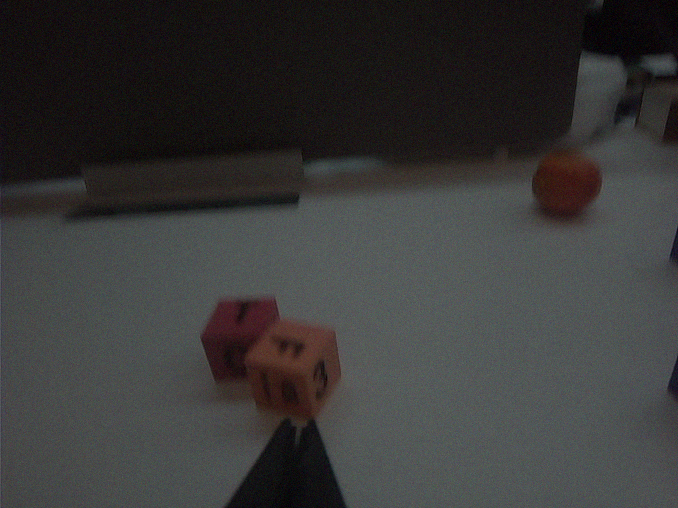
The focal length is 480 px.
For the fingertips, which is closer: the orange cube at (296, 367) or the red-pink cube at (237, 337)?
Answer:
orange cube
